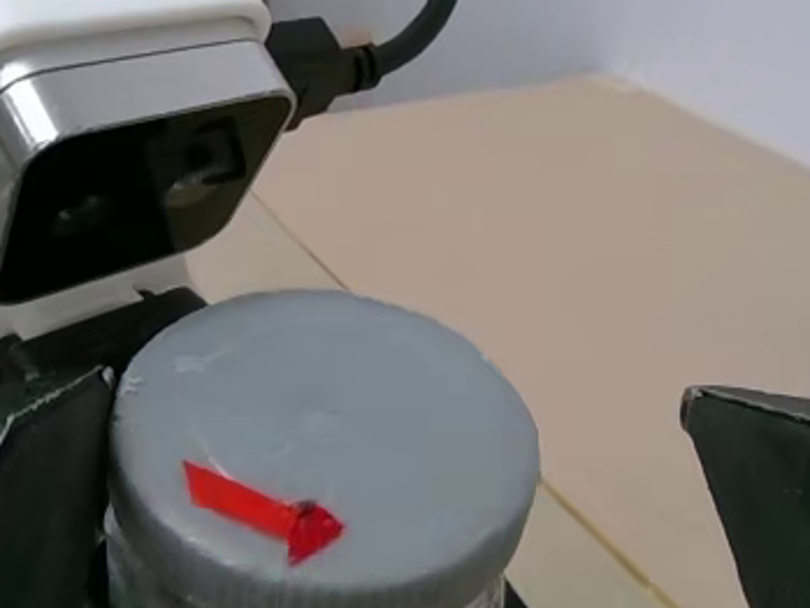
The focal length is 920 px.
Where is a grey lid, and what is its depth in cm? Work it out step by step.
Pixel: (344, 402)
Edges: (112, 466), (537, 466)
Apparent span = 537 - 112 = 425 px
Actual span ≈ 4.5 cm
Depth = focal length * actual span / apparent span = 920 * 4.5 / 425 = 9.7 cm
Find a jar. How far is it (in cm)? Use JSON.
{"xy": [323, 460], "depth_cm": 9.6}
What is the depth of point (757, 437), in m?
0.088
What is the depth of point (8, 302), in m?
0.130
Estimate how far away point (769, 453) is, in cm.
8.6
